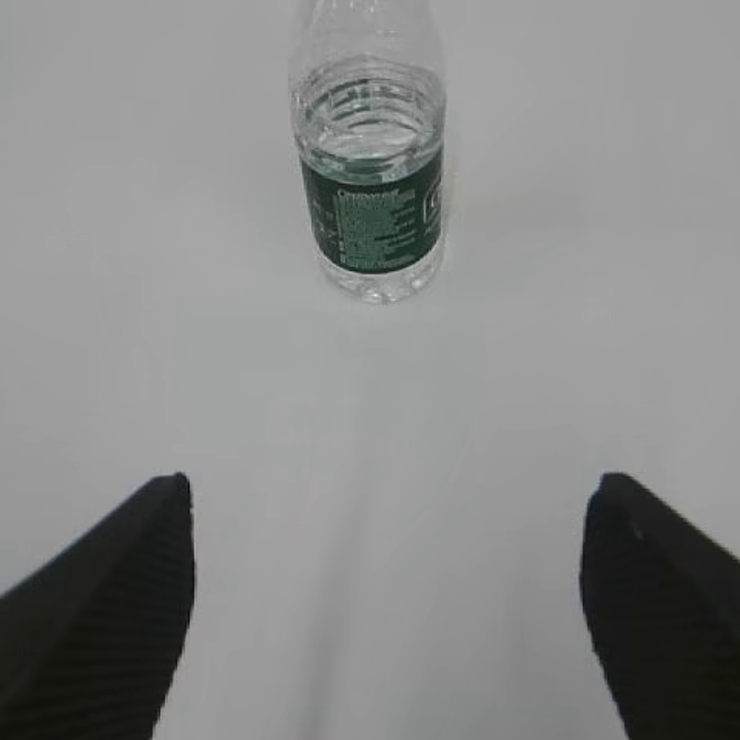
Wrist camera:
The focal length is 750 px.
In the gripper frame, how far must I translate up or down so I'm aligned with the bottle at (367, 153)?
2.2 cm up
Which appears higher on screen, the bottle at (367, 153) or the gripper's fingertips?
the bottle at (367, 153)
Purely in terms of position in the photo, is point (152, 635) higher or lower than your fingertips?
lower
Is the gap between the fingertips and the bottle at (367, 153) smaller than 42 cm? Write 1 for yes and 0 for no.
1
